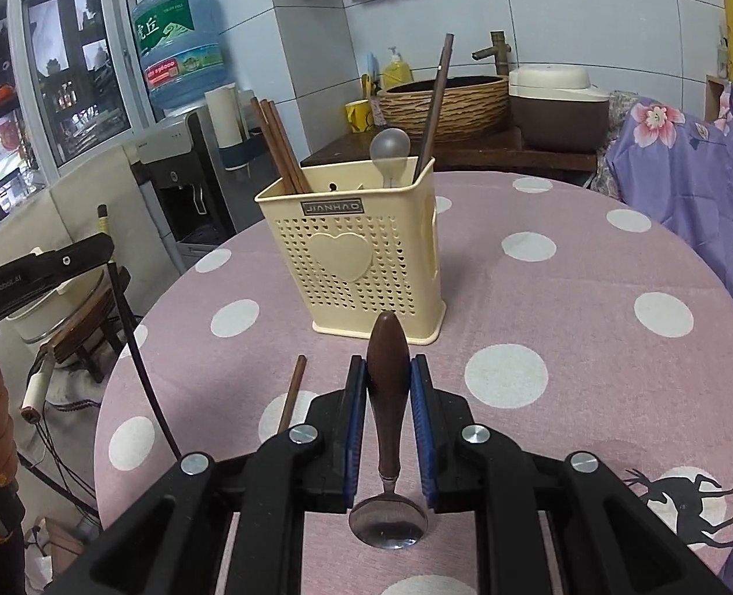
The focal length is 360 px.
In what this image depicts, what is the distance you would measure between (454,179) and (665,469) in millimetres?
576

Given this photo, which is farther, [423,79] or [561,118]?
[423,79]

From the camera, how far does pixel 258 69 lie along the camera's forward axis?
2.922 ft

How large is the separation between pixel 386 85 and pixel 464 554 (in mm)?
1269

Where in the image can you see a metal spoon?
(387,524)

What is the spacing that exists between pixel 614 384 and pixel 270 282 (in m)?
0.419

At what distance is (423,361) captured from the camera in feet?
0.383

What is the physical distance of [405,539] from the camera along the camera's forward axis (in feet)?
0.547

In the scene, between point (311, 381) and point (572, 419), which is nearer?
point (572, 419)

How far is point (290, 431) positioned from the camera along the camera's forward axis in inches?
3.29

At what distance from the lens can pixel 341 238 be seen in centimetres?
27.7

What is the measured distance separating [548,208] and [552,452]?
381mm

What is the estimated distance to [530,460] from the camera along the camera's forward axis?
0.071 metres

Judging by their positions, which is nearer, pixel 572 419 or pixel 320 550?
pixel 320 550

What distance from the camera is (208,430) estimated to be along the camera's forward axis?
296mm

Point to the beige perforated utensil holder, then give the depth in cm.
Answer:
(352, 261), 29.0 cm

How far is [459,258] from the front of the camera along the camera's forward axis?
16.66 inches

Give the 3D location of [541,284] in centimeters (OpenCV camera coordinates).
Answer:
(18.7, -1.2, 35.1)

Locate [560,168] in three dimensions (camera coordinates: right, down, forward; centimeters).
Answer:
(42.7, -28.3, 66.9)
